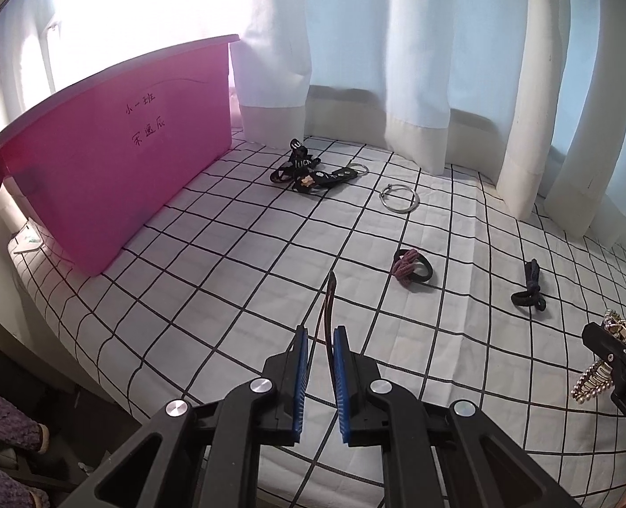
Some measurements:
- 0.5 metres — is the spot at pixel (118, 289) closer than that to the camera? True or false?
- True
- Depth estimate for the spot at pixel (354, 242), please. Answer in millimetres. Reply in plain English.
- Looking through the camera, the spot at pixel (354, 242) is about 246 millimetres away.
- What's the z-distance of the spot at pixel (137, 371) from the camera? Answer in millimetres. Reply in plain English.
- The distance from the camera to the spot at pixel (137, 371) is 159 millimetres.
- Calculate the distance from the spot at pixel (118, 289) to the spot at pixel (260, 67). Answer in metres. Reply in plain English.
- Going straight from the spot at pixel (118, 289) to the spot at pixel (260, 67) covers 0.331 metres.
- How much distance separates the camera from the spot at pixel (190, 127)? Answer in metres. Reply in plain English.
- From the viewpoint of this photo, the spot at pixel (190, 127) is 0.288 metres away.
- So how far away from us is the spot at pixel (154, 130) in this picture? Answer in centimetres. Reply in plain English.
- The camera is separated from the spot at pixel (154, 130) by 23.3 centimetres.
